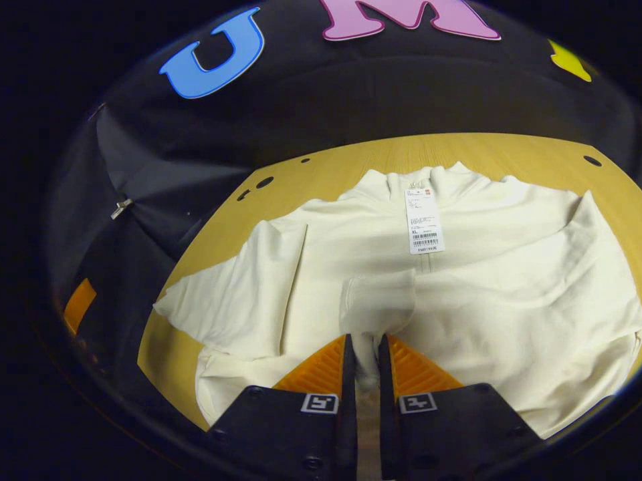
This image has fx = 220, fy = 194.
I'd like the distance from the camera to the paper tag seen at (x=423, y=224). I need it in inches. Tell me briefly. About 8.8 in from the camera.
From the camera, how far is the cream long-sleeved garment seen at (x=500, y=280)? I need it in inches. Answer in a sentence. Its depth is about 5.2 in.
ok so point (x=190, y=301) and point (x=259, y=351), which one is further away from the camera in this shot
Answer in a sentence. Point (x=190, y=301) sits farther back.
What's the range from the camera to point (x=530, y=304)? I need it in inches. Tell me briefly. About 3.9 in.
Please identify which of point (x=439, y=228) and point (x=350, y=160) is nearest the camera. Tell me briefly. Closer: point (x=439, y=228)
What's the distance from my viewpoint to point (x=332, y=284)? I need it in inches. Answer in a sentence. Point (x=332, y=284) sits about 8.4 in away.
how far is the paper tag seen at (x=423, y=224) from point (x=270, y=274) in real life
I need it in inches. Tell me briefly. Roughly 7.3 in.
